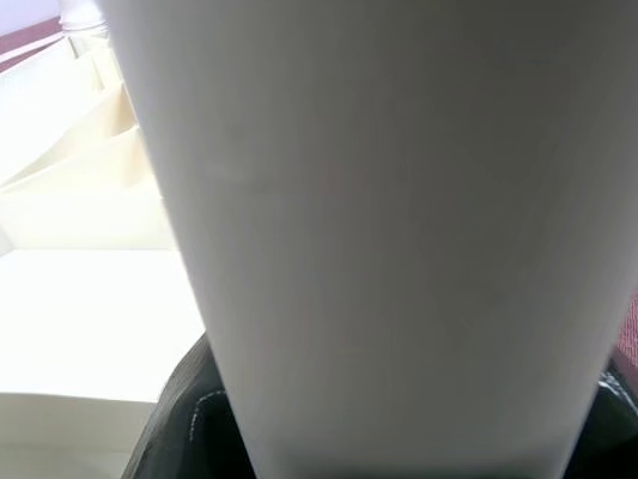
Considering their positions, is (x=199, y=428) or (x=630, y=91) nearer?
(x=630, y=91)

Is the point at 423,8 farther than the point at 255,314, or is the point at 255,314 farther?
the point at 255,314

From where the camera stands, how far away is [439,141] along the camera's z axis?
0.152 ft

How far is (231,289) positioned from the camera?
0.06 m

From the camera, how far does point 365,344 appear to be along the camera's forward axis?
60mm

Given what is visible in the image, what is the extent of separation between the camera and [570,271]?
0.05 m

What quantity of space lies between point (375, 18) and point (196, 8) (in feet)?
0.06

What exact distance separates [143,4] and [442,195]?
3.5 centimetres

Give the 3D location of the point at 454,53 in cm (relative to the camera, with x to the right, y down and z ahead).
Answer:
(1.2, -1.6, 4.3)

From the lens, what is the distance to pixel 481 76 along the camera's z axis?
0.142 ft

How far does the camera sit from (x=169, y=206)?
64 millimetres

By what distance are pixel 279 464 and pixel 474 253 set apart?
0.129 ft

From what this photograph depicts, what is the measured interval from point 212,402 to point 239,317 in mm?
13

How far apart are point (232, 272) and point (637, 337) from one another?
0.647 feet

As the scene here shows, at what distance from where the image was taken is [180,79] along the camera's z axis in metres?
0.05

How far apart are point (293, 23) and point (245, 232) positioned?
0.02 m

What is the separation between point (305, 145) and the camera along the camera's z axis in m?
0.05

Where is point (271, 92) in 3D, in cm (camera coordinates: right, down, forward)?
(-0.5, -1.4, 4.8)

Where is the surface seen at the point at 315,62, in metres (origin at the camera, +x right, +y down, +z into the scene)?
(0.000, -0.016, 0.045)

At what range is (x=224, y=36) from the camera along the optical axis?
0.05 metres
